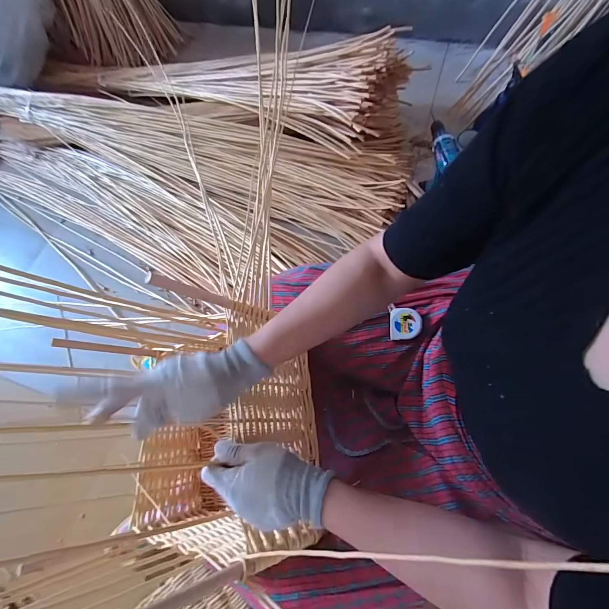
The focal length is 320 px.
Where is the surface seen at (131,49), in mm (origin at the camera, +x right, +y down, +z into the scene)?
(-698, -1031, 1313)

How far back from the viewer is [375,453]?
0.537 meters

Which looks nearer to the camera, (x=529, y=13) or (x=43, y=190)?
(x=529, y=13)

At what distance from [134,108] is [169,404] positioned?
118.1cm

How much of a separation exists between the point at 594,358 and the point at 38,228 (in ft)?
4.890

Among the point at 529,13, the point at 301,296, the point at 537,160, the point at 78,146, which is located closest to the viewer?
the point at 537,160

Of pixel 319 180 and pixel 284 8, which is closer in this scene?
pixel 319 180

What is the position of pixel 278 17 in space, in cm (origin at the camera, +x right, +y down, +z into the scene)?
(-11.3, -125.2, 141.8)

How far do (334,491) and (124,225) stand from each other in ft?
3.703

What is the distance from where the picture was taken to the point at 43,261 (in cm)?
112.6

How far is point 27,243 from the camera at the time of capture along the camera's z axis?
1.141m

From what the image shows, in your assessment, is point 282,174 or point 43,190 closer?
point 282,174

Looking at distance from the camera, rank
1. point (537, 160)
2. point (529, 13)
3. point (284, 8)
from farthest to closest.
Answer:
point (284, 8), point (529, 13), point (537, 160)

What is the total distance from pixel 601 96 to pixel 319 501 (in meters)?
0.390

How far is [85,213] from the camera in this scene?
45.66 inches

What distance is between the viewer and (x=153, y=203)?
1.135 m

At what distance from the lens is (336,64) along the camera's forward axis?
3.131ft

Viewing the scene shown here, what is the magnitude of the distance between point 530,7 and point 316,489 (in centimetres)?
141.2

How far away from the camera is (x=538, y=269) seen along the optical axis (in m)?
0.219

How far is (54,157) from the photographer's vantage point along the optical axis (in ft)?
4.049

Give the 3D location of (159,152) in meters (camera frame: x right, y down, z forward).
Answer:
(-0.485, -0.509, 1.086)

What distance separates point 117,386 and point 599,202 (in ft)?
1.326

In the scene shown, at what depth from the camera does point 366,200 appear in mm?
982
